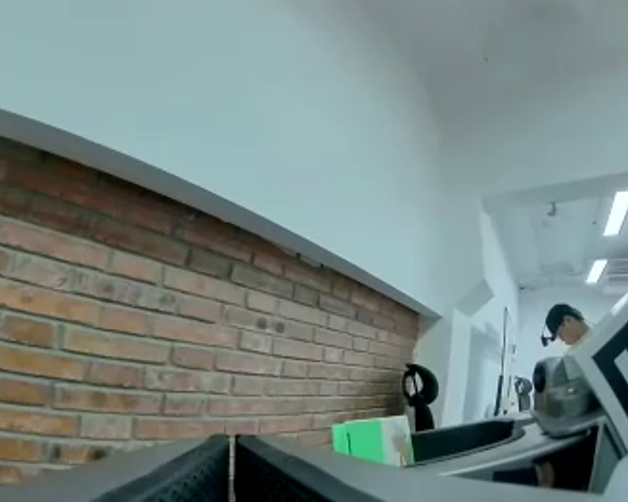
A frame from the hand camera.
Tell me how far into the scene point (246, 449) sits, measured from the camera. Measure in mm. 86 mm.
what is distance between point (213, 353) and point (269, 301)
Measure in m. 0.23 m.
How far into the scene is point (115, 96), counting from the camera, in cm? 42 cm.
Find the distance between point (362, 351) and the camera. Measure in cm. 115 cm.
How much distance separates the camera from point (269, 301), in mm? 803 mm.
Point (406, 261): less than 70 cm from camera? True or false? False.
